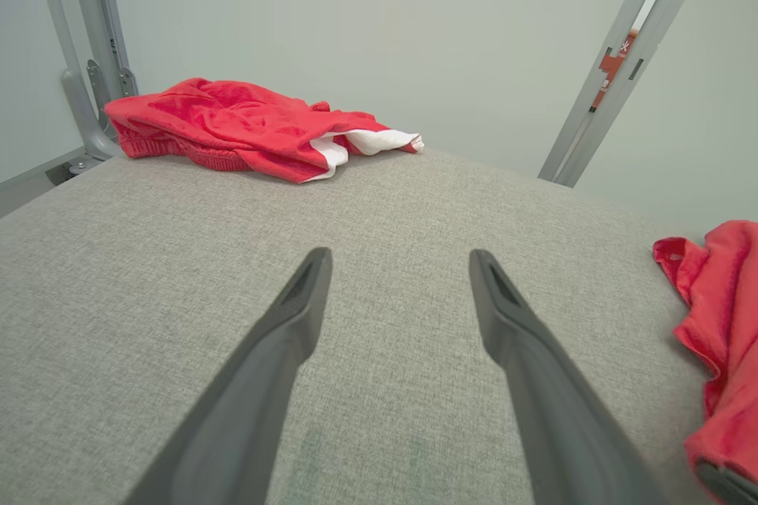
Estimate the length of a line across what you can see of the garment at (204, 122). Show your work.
Real span ≈ 25.2 cm
Endpoints: (106, 107), (384, 150)
Span in the image = sqrt((384 - 106)^2 + (150 - 107)^2) = 281 px
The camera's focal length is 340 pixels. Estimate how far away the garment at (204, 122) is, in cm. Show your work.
Distance = focal length * real span / span in the image = 340 * 25.2 / 281 = 30.5 cm
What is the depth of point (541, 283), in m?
0.25
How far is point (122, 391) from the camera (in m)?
0.15
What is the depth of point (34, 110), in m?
0.63
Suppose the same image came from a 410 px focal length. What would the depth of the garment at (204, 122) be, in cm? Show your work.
Distance = focal length * real span / span in the image = 410 * 25.2 / 281 = 36.8 cm
